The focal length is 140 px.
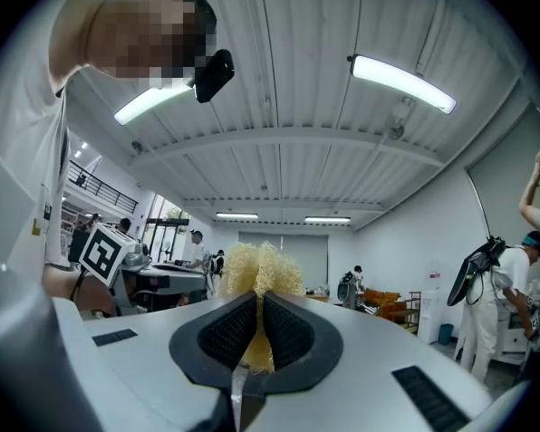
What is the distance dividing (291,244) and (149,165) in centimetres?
463.6

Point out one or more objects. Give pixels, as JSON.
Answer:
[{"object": "sponge", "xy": [255, 272]}]

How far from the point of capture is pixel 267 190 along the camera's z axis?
9.733ft

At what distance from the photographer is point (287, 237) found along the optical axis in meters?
4.916

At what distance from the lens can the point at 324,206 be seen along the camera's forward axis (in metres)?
3.095

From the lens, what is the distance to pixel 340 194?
2818 millimetres

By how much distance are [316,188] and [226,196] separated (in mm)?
2152

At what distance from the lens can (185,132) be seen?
1.568m

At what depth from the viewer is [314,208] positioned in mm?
3106

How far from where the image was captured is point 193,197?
3.423 m

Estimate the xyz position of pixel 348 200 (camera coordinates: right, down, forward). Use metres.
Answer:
(1.860, -0.379, 3.026)

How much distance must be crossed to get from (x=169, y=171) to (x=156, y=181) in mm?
586

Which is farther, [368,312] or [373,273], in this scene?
[373,273]

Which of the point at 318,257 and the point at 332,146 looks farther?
the point at 318,257

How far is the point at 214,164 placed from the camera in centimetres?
223.8

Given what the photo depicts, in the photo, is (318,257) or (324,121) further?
(318,257)

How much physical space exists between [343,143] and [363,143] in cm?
25.0

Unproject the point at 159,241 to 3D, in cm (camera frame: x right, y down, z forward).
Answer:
(-511.3, 112.9, 524.9)
